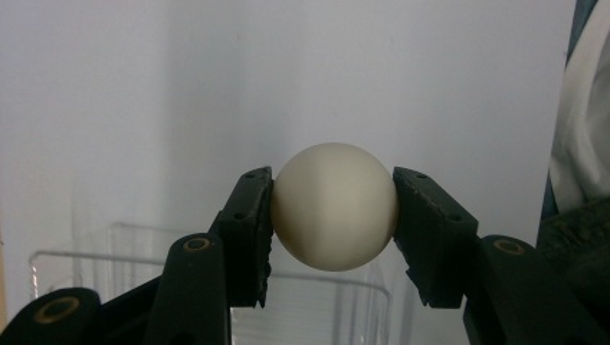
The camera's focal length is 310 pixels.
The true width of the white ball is three centimetres.
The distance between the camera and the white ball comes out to eight centimetres.
